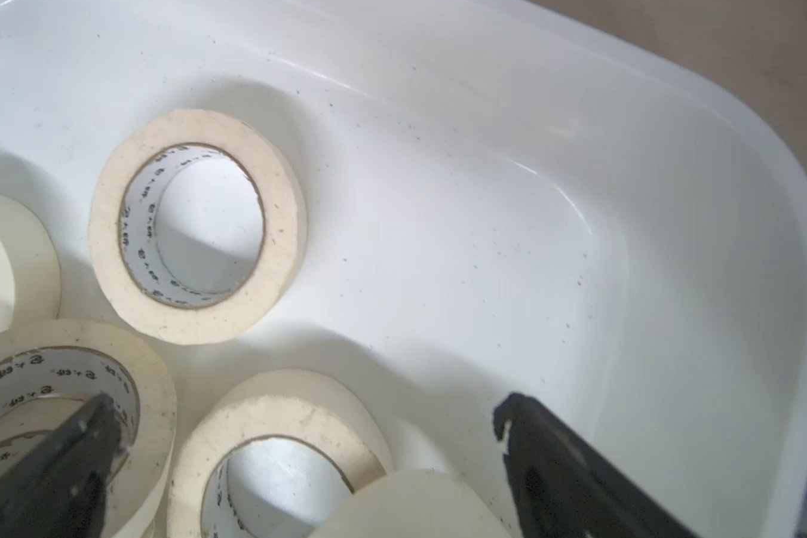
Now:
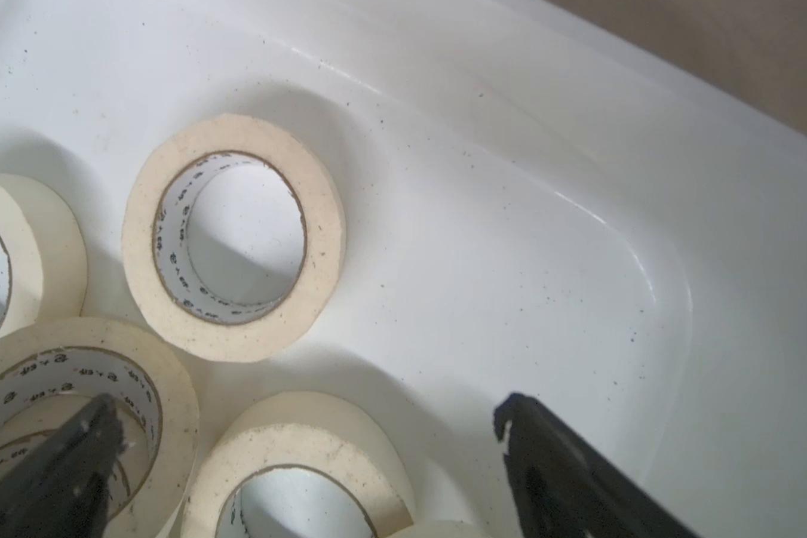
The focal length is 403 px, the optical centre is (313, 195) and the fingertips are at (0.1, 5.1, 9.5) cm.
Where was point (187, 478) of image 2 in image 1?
[166, 458]
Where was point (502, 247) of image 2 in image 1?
[453, 211]
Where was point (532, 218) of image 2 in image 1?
[478, 181]
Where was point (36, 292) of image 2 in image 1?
[8, 299]
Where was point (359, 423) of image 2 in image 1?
[331, 391]
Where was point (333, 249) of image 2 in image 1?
[290, 225]
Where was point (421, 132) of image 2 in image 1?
[368, 111]
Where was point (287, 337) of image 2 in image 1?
[254, 314]
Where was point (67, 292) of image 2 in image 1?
[40, 299]
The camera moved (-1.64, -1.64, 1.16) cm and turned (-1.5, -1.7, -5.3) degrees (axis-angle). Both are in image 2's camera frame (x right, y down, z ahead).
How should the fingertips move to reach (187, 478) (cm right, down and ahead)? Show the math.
Match in image 1: (166, 458)
Lens distortion: small
Without the rotation = (166, 458) rotated by (1.5, 1.7, 5.3) degrees = (159, 427)
Shift in y = 427 − 478 = -51 px
Pixels from centre = 427 − 195 = 232 px
Depth = (focal length × move down − pixels from centre × move ahead) / shift = (403 × (-1.64) − 232 × 1.16) / (-51) = (-660.92 − 269.12) / (-51) = -930.04 / (-51) = 18.2 cm
Right of the camera ≈ -5.7 cm
Down from the camera ≈ 12.0 cm
Offset = (right, down, depth) − fingertips = (-5.7, 12.0, 18.2) − (0.1, 5.1, 9.5) = (-5.8, 6.9, 8.7) cm
Would closing now pinch that exact spot? no
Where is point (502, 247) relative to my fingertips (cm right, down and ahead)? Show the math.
Match in image 1: (453, 211)
Lens distortion: small
Without the rotation = (453, 211) rotated by (1.5, 1.7, 5.3) degrees = (465, 214)
Shift in x = 465 − 502 = -37 px
Pixels from centre = 465 − 313 = 152 px
Depth = (focal length × move right − pixels from centre × move ahead) / shift = (403 × (-1.64) − 152 × 1.16) / (-37) = (-660.92 − 176.32) / (-37) = -837.24 / (-37) = 22.6 cm
Right of the camera ≈ 10.6 cm
Down from the camera ≈ 2.7 cm
Offset = (right, down, depth) − fingertips = (10.6, 2.7, 22.6) − (0.1, 5.1, 9.5) = (10.5, -2.4, 13.1) cm
Would closing now pinch that exact spot? no
